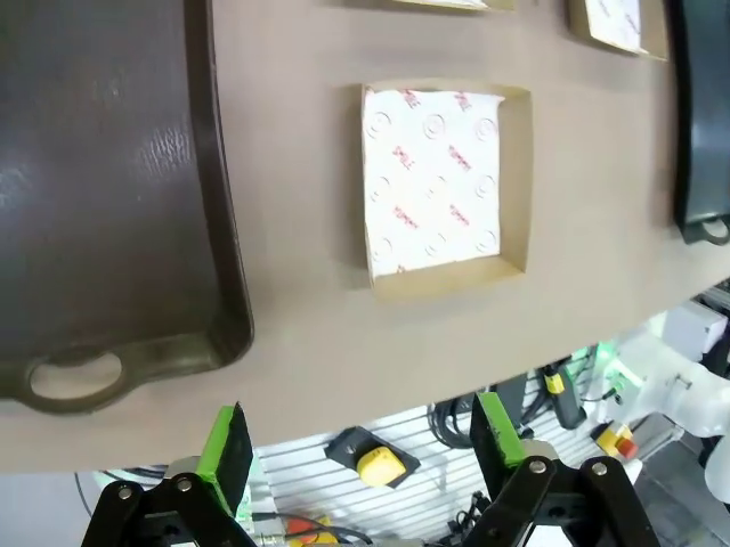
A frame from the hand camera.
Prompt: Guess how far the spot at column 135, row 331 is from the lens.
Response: From where the picture was taken, the spot at column 135, row 331 is about 26 centimetres away.

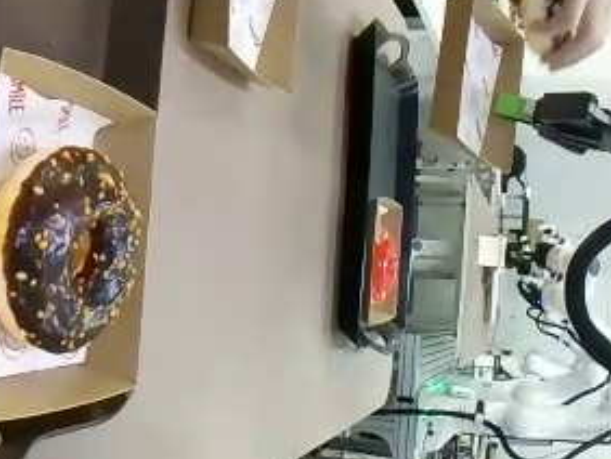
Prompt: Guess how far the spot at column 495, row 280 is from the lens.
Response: From where the picture was taken, the spot at column 495, row 280 is about 283 centimetres away.

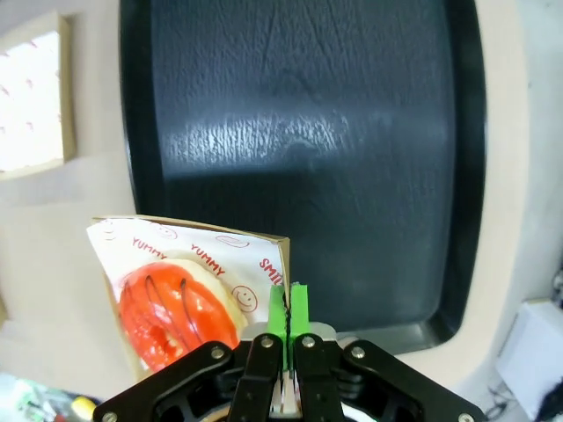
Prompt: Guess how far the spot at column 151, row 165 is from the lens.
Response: From where the picture was taken, the spot at column 151, row 165 is about 24 centimetres away.

